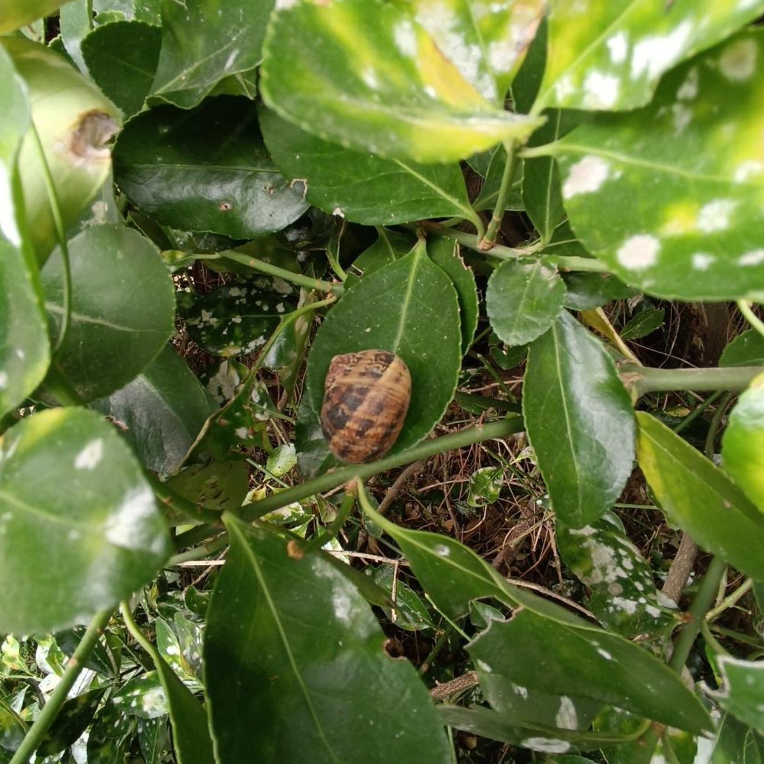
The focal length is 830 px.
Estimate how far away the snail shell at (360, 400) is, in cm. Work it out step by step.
Endpoints: (365, 350), (365, 463)
Real size ≈ 2.7 cm
Apparent size = 463 − 350 = 113 px
Distance = focal length × real size / apparent size = 830 × 2.7 / 113 = 19.8 cm
